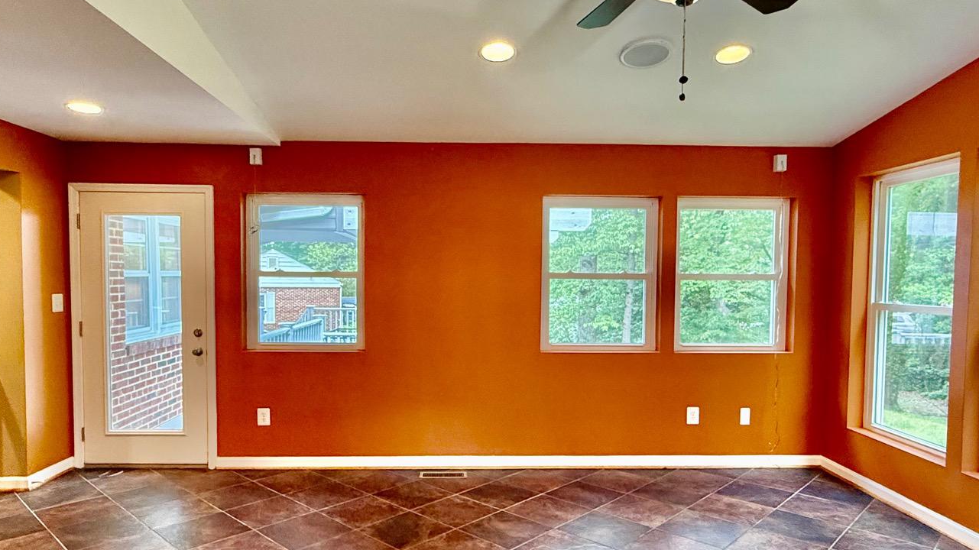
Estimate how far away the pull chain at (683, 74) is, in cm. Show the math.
Opposite edges: (683, 0), (683, 101)
Real size ~ 33.4 cm
Size in the image = 101 - 0 = 101 px
Focal length ~ 630 px
Distance from the camera = focal length * real size / size in the image = 630 * 33.4 / 101 = 208.3 cm
